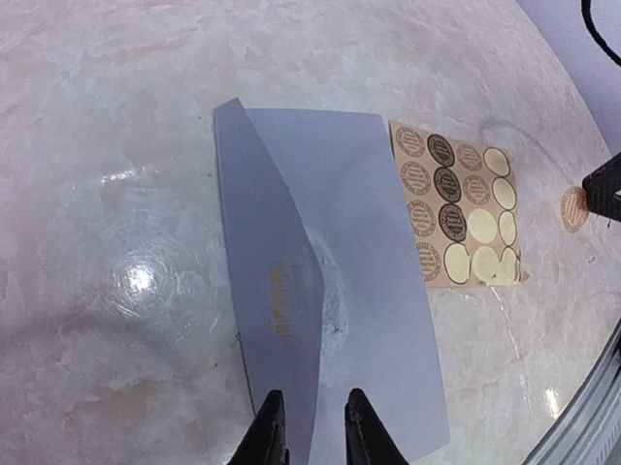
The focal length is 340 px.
Operator: Which has more distance from the camera: the spot at pixel 508,311 or the spot at pixel 156,23?
Robot: the spot at pixel 508,311
Operator: When you look at this photo, can you tell me which of the two, the spot at pixel 190,96 or the spot at pixel 142,288, is positioned farther away from the camera that took it?
Robot: the spot at pixel 190,96
Operator: Camera distance of the spot at pixel 500,355? Round it. Don't use digits.
Robot: twenty-one centimetres
Operator: Please report the distance between the lens and the spot at pixel 140,190. Round it. Don't use digits.
Robot: sixteen centimetres
Operator: How far back from the lens is the spot at pixel 456,264? Round it. Don't use digits.
Robot: twenty-one centimetres
Operator: How far are the spot at pixel 142,288 and the spot at pixel 500,355 from each other? Round it. Don't use digits.
Robot: twenty-three centimetres
